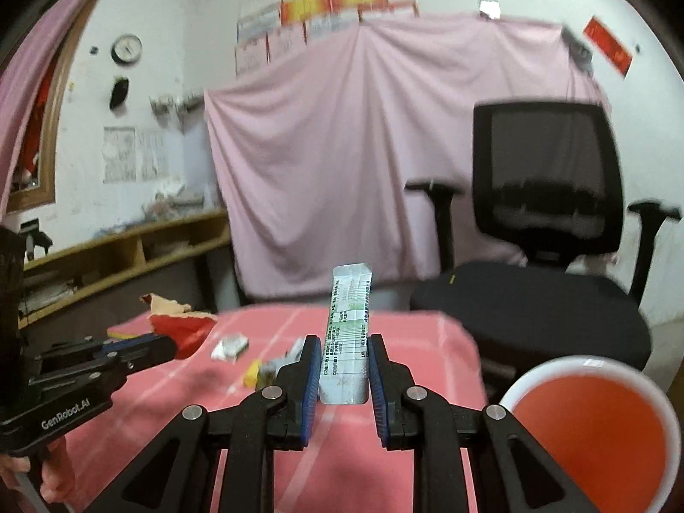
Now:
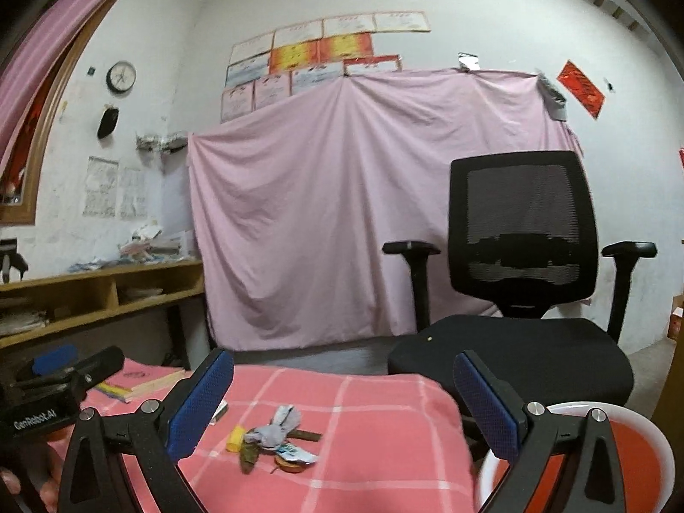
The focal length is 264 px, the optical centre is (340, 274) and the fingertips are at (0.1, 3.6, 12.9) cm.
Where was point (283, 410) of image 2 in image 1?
[299, 344]
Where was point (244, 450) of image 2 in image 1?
[260, 382]
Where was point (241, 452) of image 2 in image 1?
[256, 385]
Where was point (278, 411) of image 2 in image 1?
[295, 345]
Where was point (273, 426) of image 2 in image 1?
[288, 358]
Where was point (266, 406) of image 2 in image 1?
[285, 342]
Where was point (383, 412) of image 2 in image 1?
[400, 347]
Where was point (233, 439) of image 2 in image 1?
[249, 374]
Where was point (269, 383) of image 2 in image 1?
[289, 321]
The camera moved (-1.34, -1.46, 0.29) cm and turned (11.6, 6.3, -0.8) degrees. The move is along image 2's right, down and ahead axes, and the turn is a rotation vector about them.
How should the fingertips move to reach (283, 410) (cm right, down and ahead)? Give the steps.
Same point in image 1: (299, 344)
Lens distortion: too large to triangulate
Depth by eye ≈ 23.4 cm
Right of the camera ≈ -5.6 cm
Down from the camera ≈ 13.6 cm
From the fingertips = (right, down, depth) - fingertips = (-5.6, 13.6, 23.4) - (0.1, 3.6, 12.9) = (-5.7, 10.0, 10.5) cm
Would the fingertips close on that exact spot? no
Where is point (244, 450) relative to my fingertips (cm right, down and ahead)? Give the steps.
Same point in image 1: (260, 382)
Lens distortion: too large to triangulate
Depth by eye ≈ 17.7 cm
Right of the camera ≈ -8.1 cm
Down from the camera ≈ 15.0 cm
From the fingertips = (right, down, depth) - fingertips = (-8.1, 15.0, 17.7) - (0.1, 3.6, 12.9) = (-8.2, 11.4, 4.8) cm
Would the fingertips close on that exact spot? no
